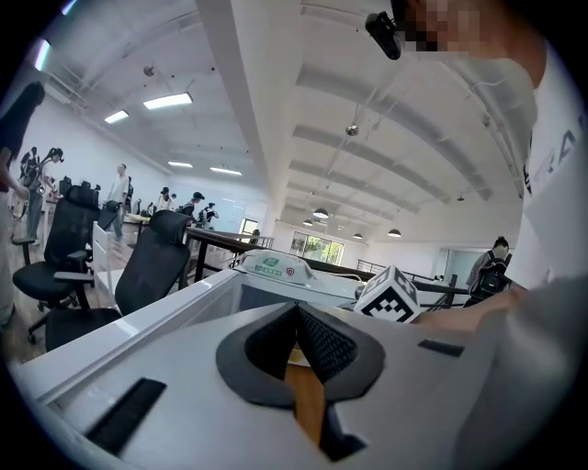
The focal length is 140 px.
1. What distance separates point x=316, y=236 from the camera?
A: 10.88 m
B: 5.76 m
B
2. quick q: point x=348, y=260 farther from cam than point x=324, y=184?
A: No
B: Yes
B
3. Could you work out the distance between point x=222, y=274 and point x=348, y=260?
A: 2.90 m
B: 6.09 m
B
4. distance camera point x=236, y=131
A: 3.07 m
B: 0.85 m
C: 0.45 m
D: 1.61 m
A
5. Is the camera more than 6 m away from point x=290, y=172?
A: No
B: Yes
A
